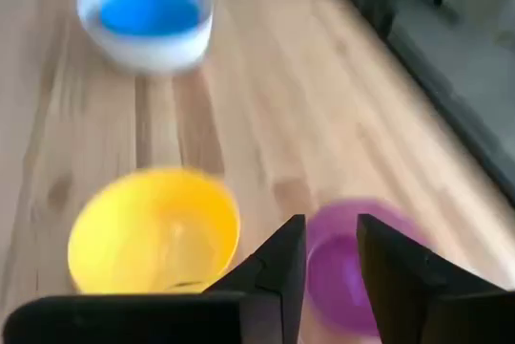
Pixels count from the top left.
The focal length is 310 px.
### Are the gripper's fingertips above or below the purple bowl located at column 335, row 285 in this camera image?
above

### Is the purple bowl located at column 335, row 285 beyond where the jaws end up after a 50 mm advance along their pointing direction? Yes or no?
yes

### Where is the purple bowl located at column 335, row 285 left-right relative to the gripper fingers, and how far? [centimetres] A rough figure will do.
right: 2 cm

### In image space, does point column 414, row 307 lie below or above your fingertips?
below

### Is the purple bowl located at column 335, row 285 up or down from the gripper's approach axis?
down

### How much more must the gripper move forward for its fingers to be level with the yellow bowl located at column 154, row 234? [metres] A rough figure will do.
0.14 m

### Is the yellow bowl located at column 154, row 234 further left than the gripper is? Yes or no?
yes

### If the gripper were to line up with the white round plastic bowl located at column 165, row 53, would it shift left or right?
left

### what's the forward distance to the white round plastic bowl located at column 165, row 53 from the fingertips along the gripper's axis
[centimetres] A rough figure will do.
32 cm

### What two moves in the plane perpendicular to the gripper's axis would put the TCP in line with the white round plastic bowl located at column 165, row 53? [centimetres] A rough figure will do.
left: 19 cm and up: 6 cm

